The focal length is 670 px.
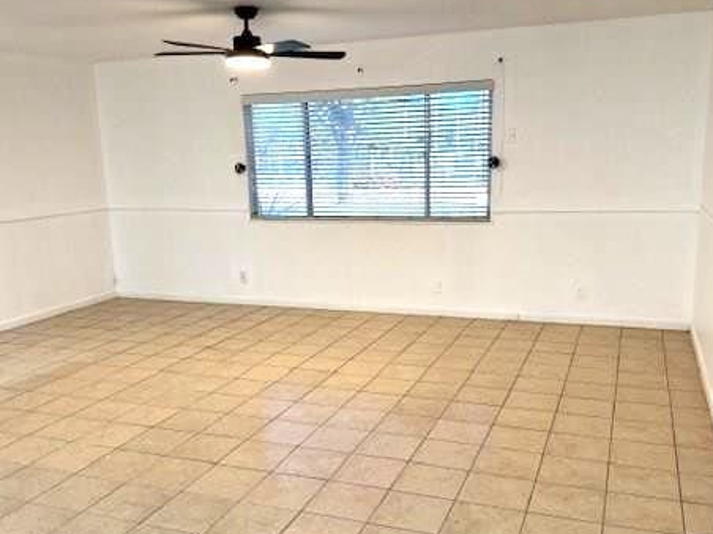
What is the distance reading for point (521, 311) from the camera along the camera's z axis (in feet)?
18.2

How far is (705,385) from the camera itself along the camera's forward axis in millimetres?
3802

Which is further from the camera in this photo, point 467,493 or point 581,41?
point 581,41

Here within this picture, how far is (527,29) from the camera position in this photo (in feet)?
17.1

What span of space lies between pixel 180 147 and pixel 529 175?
128 inches

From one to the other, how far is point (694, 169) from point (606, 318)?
128 cm

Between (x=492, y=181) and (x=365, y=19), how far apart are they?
1.64 metres

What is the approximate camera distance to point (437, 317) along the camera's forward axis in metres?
5.73

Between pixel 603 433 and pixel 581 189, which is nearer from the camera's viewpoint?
pixel 603 433

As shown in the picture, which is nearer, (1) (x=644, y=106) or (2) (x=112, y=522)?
(2) (x=112, y=522)

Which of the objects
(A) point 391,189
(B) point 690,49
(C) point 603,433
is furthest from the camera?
(A) point 391,189

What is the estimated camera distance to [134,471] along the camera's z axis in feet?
9.93

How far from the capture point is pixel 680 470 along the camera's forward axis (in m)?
2.88

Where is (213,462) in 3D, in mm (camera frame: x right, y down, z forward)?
(-668, 916, 3101)

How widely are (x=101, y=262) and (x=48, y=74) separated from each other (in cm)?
182

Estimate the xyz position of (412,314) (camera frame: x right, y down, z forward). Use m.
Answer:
(0.49, 0.42, 5.86)

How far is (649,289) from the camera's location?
520 cm

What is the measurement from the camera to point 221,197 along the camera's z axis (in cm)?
641

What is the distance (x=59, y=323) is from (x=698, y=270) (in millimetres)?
5192

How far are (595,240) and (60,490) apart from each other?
4141 millimetres

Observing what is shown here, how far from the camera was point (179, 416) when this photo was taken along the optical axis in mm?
3670

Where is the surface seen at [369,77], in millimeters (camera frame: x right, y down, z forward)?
(110, -1560, 5666)

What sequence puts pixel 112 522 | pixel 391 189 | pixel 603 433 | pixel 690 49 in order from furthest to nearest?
pixel 391 189, pixel 690 49, pixel 603 433, pixel 112 522
